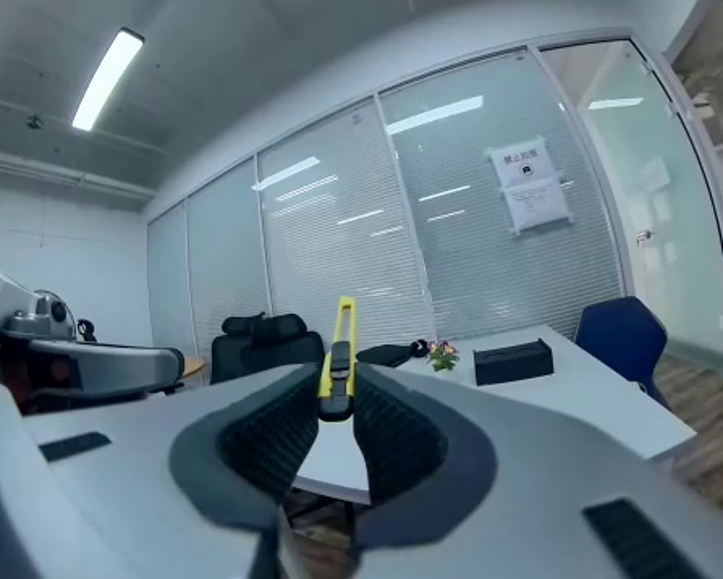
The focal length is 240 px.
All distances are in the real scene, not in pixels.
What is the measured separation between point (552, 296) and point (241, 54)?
3.277 meters

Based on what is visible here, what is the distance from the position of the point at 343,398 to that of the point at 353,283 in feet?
4.464

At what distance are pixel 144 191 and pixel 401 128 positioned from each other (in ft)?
10.357

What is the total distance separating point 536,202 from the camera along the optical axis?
1074mm

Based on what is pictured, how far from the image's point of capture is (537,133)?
1016mm

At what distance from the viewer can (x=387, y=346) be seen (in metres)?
1.270

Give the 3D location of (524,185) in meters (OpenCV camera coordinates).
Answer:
(0.864, -0.508, 1.082)

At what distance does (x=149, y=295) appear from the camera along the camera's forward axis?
8.122 ft

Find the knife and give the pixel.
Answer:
[338,358]

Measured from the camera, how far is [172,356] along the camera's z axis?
143 mm

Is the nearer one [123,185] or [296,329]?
[296,329]

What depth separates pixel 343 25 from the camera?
1.306m

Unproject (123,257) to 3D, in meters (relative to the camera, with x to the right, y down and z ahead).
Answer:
(-2.980, -0.280, 2.256)

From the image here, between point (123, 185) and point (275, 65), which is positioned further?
point (123, 185)

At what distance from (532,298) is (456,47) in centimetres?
159.8

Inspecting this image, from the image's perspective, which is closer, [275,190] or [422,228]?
[422,228]

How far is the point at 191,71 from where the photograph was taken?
157.2 centimetres

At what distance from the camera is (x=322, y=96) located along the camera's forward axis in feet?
4.728
